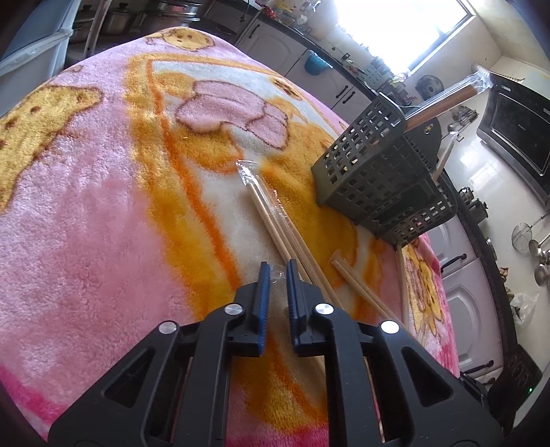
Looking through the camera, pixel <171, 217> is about eleven centimetres away.
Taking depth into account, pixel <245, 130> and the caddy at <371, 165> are thirteen centimetres apart.
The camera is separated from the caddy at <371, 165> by seventeen centimetres.
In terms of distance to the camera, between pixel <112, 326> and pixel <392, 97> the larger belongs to pixel <392, 97>.
